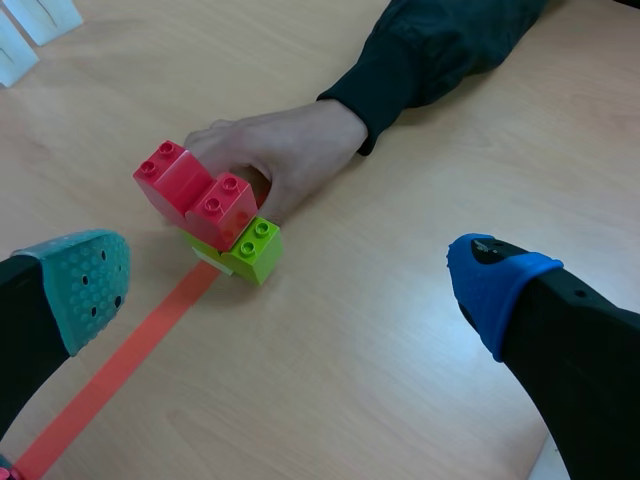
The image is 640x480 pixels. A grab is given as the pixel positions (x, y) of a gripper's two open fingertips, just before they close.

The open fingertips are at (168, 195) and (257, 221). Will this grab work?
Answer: No

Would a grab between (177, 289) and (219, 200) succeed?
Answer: No

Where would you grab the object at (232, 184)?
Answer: [[188, 250], [233, 169]]

